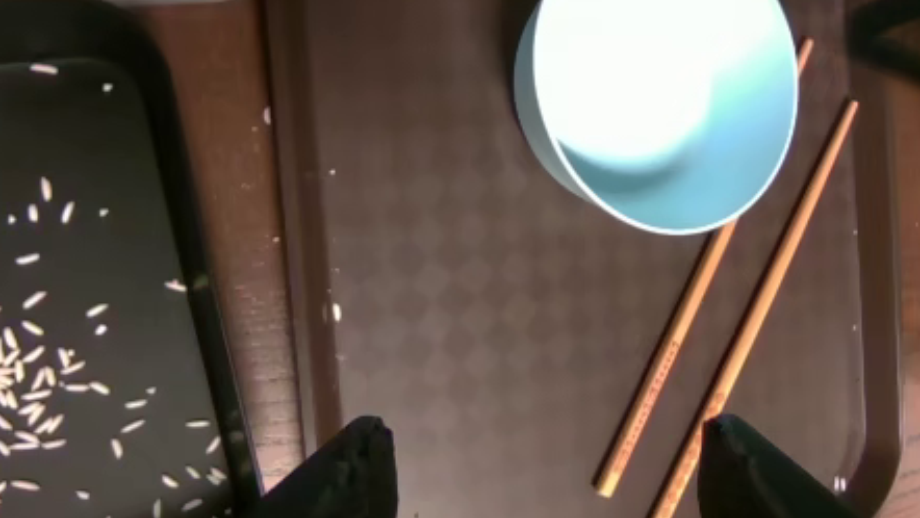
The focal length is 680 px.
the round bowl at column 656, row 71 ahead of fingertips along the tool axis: 22.6 cm
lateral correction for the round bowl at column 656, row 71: Right 5.2 cm
